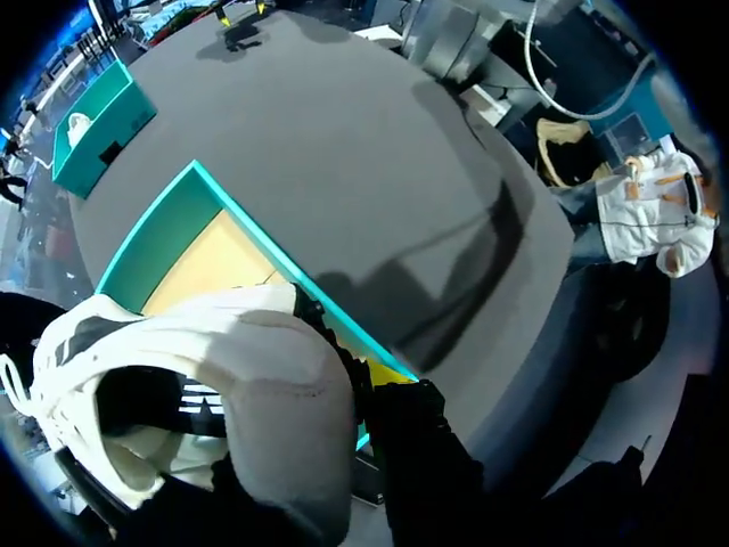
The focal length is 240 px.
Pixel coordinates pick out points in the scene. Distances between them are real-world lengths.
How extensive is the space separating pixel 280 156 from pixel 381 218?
213 mm

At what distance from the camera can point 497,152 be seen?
18.52 inches

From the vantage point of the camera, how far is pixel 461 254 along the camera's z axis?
0.41m

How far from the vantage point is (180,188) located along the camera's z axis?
228mm

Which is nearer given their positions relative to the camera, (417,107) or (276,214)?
(276,214)

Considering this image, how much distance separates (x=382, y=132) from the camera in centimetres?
42.2

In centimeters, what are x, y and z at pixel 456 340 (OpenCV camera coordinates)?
(17.7, 12.0, 39.3)

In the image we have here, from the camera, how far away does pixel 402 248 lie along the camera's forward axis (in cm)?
39.7

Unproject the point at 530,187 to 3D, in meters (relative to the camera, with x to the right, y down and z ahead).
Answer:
(0.448, -0.221, 0.476)

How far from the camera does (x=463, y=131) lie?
46.0cm

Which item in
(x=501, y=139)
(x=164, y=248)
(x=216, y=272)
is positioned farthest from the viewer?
(x=501, y=139)

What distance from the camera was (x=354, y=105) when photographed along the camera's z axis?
42.3cm

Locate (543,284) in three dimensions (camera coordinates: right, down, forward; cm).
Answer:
(44.4, 2.7, 44.7)

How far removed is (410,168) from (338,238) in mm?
199

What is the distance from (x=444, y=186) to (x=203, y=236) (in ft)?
1.47

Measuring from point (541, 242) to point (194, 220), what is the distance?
2.352 feet

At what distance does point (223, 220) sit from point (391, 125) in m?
0.37

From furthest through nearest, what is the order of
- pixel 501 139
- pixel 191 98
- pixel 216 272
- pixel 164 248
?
pixel 501 139, pixel 191 98, pixel 216 272, pixel 164 248

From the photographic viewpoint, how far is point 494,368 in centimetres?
40.1

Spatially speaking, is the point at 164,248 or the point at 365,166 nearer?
the point at 164,248

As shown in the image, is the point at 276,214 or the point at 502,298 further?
the point at 502,298

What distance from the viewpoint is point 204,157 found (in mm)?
359

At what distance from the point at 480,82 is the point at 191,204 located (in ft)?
4.40
